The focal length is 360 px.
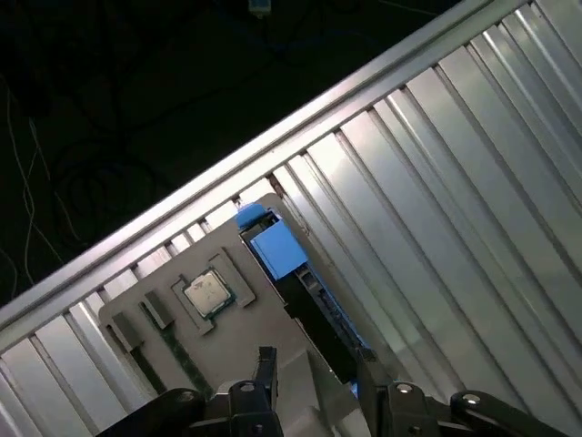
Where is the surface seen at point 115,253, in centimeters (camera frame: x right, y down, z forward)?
(-17.1, 3.0, 35.0)

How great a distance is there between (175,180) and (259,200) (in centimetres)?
89.7

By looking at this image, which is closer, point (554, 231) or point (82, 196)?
point (554, 231)

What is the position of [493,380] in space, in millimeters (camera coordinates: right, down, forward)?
(199, 154, 350)

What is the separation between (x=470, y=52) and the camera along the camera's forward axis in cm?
36.1

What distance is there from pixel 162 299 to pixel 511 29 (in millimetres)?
437

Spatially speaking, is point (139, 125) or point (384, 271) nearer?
point (384, 271)

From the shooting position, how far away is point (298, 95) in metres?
1.184

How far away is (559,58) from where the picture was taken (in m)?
0.359

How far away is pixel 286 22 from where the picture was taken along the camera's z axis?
3.886 feet

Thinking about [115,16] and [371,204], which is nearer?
[371,204]

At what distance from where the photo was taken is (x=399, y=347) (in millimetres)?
349

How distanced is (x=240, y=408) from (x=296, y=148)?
0.924ft

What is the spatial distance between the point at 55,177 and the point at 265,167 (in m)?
1.110

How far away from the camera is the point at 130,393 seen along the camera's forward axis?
343mm

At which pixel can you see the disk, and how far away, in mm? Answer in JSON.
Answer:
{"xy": [289, 266], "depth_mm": 191}

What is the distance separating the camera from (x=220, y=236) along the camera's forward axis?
34.3 centimetres

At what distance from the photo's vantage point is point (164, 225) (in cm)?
35.1

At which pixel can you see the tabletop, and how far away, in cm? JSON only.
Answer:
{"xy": [473, 182], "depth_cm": 35.5}
